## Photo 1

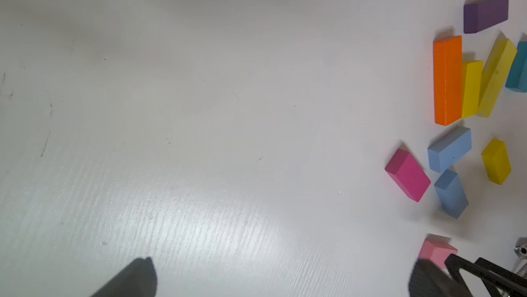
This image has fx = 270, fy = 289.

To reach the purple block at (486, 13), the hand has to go right.
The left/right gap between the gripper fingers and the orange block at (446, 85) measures 178 mm to the right.
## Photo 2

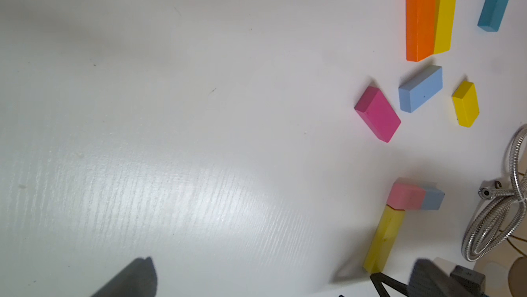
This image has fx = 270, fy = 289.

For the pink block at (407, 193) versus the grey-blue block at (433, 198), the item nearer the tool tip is the pink block.
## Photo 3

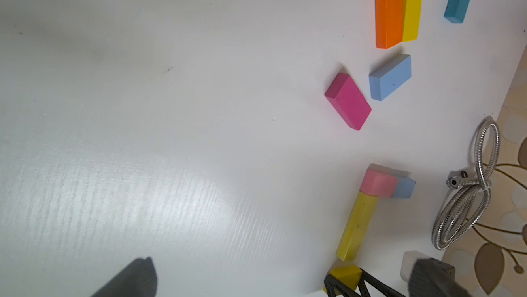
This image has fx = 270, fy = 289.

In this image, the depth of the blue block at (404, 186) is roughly 392 mm.
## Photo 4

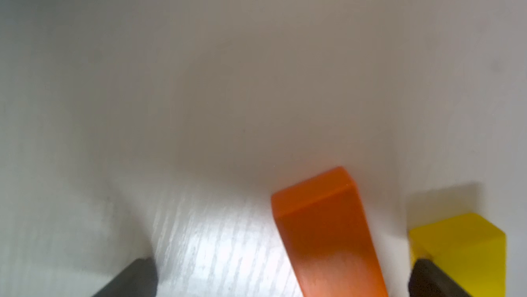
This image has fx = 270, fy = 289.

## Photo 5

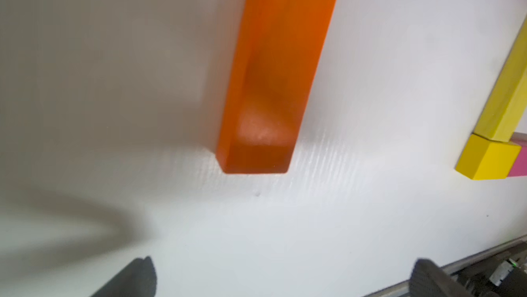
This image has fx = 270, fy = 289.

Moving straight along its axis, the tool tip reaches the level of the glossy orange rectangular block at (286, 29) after 31 mm.
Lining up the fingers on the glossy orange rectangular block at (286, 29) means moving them 1 mm to the right and 74 mm up.
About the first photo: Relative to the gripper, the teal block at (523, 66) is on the right.
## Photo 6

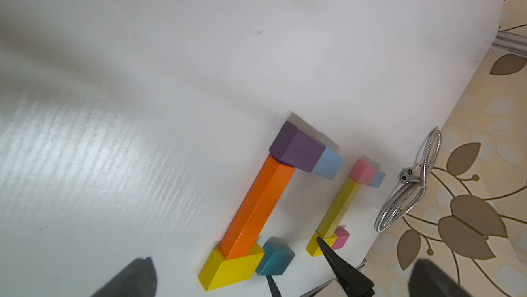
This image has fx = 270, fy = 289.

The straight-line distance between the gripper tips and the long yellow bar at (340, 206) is 299 mm.
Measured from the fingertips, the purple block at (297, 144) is 132 mm away.
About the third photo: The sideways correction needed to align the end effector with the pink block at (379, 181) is 126 mm to the right.
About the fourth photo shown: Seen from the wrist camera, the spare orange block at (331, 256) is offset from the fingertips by 16 mm to the right.
